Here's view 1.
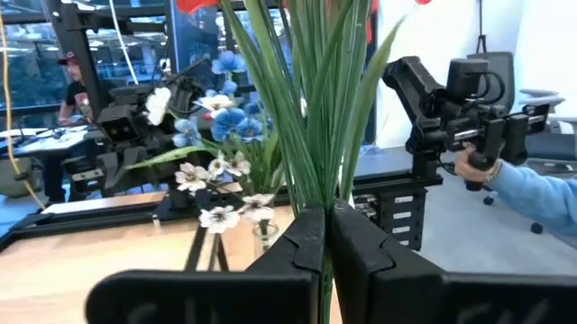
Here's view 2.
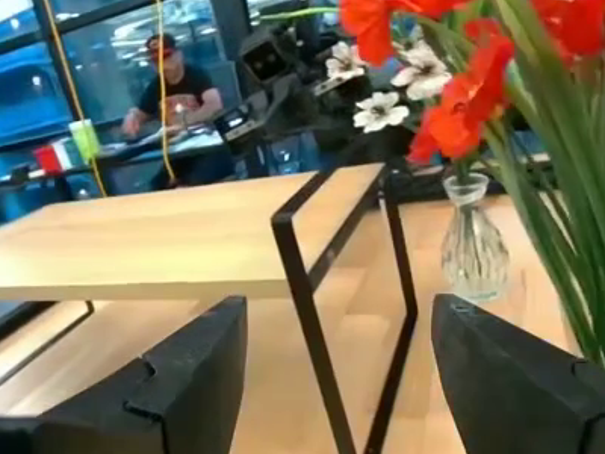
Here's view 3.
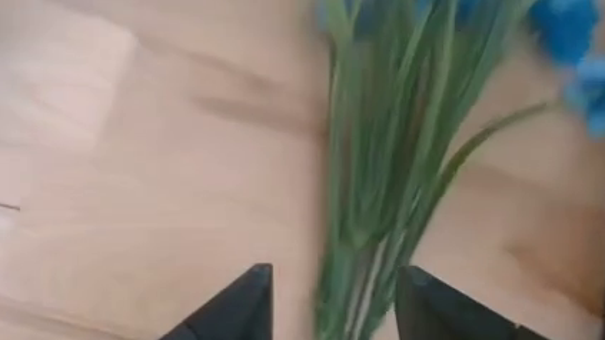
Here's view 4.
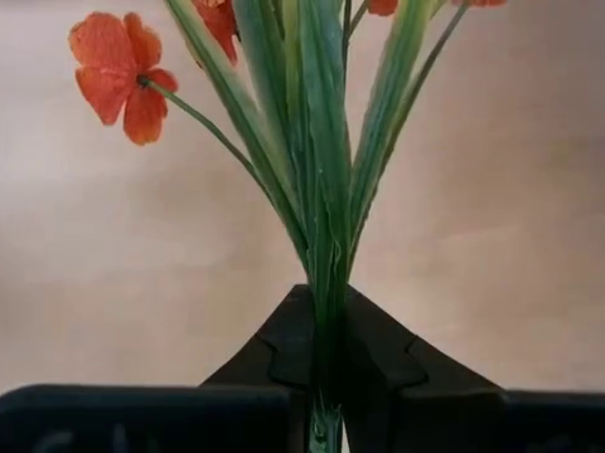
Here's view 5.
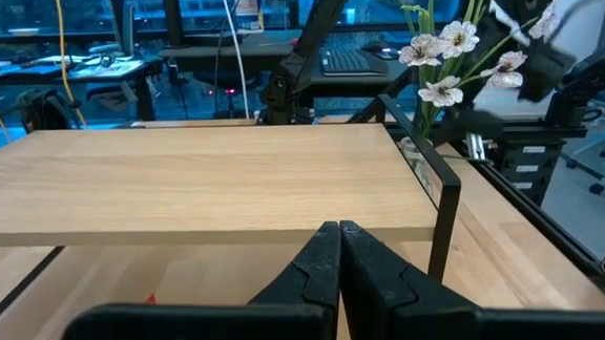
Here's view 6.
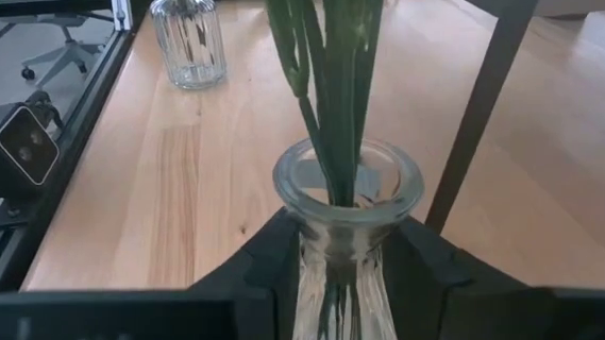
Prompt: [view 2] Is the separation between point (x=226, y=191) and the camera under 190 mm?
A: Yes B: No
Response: B: No

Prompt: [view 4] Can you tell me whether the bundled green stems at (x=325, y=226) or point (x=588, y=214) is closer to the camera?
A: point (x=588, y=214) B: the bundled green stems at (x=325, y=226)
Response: B: the bundled green stems at (x=325, y=226)

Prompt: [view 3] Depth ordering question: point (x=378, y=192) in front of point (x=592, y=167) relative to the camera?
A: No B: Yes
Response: B: Yes

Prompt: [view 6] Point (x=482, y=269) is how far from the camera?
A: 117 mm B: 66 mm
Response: B: 66 mm

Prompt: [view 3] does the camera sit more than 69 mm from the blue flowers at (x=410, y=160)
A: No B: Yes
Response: B: Yes

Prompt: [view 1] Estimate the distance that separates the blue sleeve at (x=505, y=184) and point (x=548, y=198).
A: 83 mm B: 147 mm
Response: A: 83 mm

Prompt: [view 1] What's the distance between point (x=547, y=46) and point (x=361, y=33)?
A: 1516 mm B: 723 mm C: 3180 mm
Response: C: 3180 mm

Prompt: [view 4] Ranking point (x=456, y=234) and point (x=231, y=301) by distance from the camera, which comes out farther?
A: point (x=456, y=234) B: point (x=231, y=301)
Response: A: point (x=456, y=234)

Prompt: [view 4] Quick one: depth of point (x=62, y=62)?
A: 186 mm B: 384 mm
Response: A: 186 mm

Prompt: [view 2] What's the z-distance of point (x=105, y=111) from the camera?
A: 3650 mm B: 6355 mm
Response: A: 3650 mm

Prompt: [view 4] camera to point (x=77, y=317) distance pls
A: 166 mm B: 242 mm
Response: A: 166 mm

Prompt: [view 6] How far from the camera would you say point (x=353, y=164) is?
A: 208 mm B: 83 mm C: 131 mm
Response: B: 83 mm

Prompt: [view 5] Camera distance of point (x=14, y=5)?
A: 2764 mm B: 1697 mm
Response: A: 2764 mm

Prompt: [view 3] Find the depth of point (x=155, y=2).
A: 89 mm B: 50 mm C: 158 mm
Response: C: 158 mm

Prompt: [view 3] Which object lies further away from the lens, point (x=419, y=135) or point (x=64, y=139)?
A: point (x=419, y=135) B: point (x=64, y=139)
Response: A: point (x=419, y=135)

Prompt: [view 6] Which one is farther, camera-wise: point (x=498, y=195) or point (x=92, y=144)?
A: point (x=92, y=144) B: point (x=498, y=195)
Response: A: point (x=92, y=144)

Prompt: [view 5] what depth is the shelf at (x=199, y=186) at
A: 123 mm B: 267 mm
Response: B: 267 mm

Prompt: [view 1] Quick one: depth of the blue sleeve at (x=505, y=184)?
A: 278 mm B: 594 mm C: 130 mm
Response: B: 594 mm

